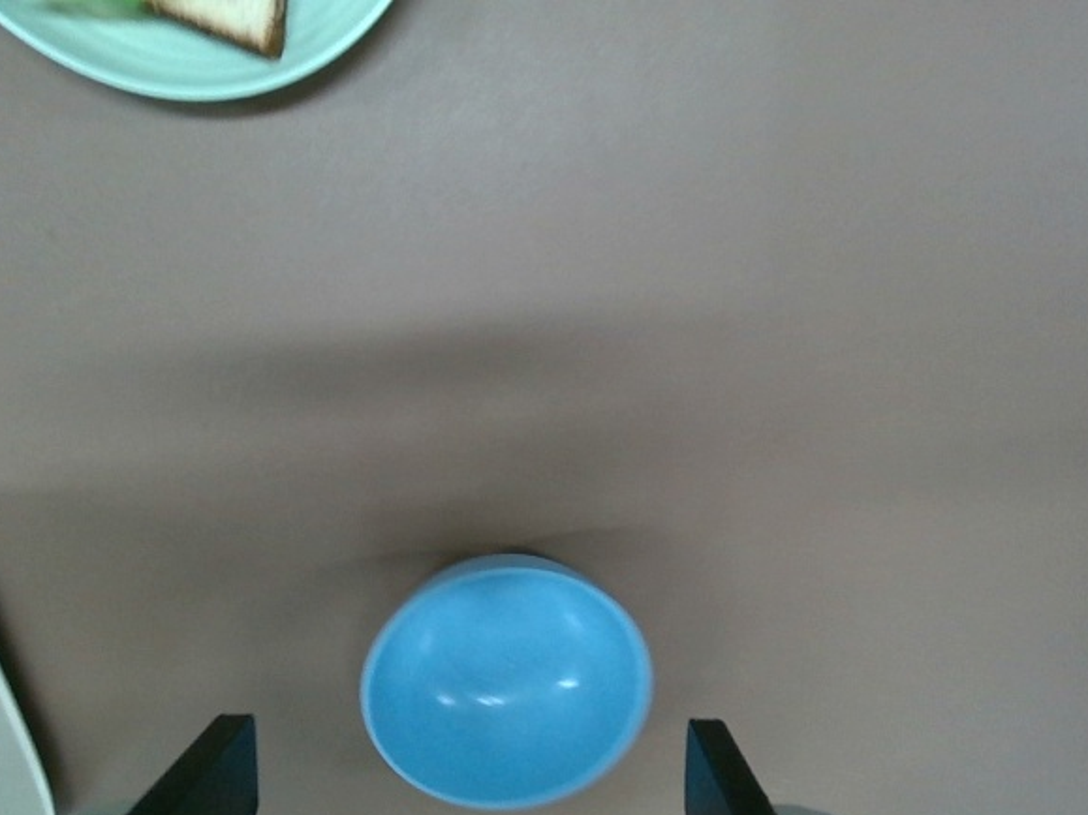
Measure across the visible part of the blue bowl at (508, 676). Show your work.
Actual size ≈ 13.1 cm
Edge pixels: (416, 785), (597, 589)
Size in pixels = √((597 - 416)² + (785 - 589)²) = 267 px
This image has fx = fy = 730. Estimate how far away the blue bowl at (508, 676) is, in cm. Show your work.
Depth = focal length × actual size / size in pixels = 730 × 13.1 / 267 = 35.8 cm
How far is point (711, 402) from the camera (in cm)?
35.8
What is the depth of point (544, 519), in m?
0.370
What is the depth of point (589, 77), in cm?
30.5
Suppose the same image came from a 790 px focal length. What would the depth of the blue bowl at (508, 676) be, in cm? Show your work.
Depth = focal length × actual size / size in pixels = 790 × 13.1 / 267 = 38.8 cm
